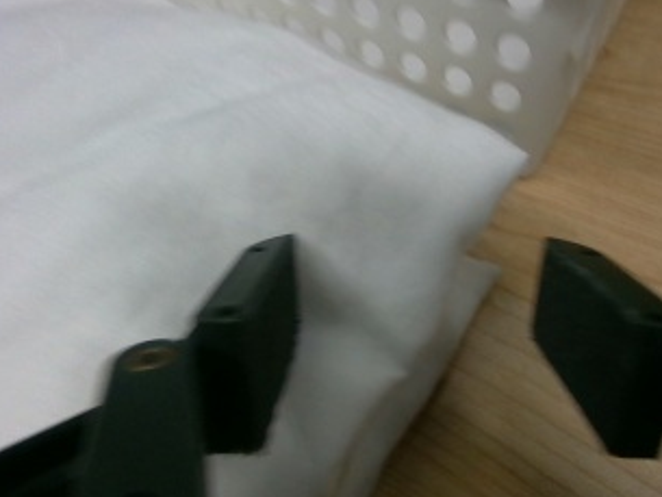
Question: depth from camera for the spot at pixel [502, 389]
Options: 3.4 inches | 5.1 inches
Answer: 5.1 inches

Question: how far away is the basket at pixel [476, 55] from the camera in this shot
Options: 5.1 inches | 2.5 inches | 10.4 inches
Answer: 5.1 inches

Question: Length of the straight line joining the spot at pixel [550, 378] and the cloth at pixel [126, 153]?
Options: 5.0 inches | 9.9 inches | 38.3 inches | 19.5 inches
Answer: 5.0 inches

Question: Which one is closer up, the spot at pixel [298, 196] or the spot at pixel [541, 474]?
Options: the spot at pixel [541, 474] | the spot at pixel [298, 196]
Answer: the spot at pixel [298, 196]

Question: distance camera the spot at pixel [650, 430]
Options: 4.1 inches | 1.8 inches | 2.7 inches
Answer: 2.7 inches

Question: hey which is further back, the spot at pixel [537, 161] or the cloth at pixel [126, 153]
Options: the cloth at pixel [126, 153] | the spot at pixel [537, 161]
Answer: the spot at pixel [537, 161]

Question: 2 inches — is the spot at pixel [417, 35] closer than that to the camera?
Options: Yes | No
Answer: No

